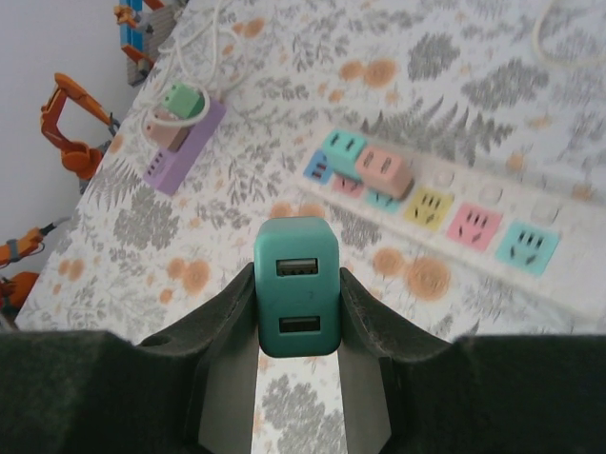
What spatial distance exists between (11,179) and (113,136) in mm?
198

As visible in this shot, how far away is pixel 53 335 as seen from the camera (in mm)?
35

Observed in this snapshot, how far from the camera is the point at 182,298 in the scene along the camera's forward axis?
488mm

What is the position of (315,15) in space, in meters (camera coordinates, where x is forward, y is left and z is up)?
(0.531, -0.018, 0.303)

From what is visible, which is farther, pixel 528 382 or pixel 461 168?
pixel 461 168

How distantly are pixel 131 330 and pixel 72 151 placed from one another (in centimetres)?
42.1

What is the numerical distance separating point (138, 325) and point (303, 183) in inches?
12.17

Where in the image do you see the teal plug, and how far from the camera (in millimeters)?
(296, 248), 112 millimeters

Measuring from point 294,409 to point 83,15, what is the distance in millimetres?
748

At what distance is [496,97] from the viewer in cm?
36.3

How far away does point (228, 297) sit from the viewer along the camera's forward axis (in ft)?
0.34

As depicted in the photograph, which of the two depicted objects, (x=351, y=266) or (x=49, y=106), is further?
(x=49, y=106)

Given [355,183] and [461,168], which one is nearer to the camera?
[461,168]

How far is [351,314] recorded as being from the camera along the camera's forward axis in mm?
93

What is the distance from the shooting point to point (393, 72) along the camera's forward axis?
43.4 cm

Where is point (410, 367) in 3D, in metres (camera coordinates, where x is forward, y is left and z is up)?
(0.033, -0.009, -0.012)

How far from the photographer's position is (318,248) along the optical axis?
0.366 ft

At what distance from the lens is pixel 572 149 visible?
1.036 feet
